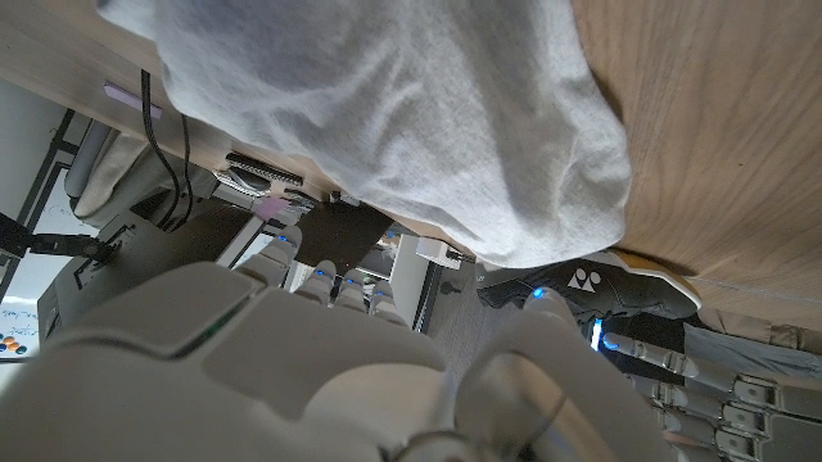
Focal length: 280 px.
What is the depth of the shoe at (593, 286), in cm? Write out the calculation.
Real span ~ 26.6 cm
Opposite edges: (478, 293), (687, 282)
Apparent span = sqrt((687 - 478)**2 + (293 - 282)**2) = 209 px
Depth = focal length * real span / apparent span = 280 * 26.6 / 209 = 35.6 cm
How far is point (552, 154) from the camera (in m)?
0.143
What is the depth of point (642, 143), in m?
0.179
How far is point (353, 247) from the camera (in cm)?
66.3
